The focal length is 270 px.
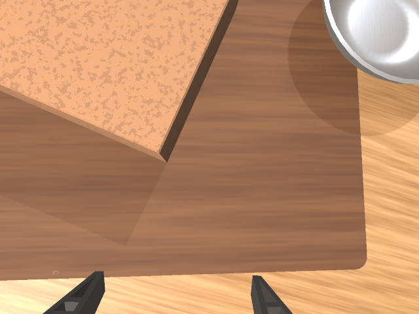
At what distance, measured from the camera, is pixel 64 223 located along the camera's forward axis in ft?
0.538

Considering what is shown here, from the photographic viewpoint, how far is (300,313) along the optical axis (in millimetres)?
173

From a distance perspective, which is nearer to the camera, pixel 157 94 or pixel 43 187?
pixel 157 94

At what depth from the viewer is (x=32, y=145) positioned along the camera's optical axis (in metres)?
0.167

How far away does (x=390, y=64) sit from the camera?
7.46 inches

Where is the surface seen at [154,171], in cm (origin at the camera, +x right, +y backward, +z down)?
(-3.5, -17.2, 0.9)

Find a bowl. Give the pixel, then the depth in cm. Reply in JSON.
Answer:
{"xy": [377, 36], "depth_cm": 19.2}

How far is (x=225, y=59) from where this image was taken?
7.24 inches

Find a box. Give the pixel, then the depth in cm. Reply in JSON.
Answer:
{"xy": [113, 62], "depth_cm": 11.8}

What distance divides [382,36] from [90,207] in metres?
0.233

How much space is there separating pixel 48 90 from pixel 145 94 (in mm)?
41

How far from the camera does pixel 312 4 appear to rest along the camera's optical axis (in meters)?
0.194

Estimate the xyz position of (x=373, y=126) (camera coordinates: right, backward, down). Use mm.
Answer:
(117, -190, -22)

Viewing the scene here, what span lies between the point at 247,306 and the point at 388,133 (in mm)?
154

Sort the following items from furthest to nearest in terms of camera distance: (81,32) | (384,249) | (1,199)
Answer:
(384,249) > (1,199) > (81,32)

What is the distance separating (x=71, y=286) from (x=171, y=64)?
5.63 inches

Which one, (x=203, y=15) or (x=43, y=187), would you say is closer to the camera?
(x=203, y=15)

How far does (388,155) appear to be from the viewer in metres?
0.189

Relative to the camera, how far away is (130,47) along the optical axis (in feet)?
0.392
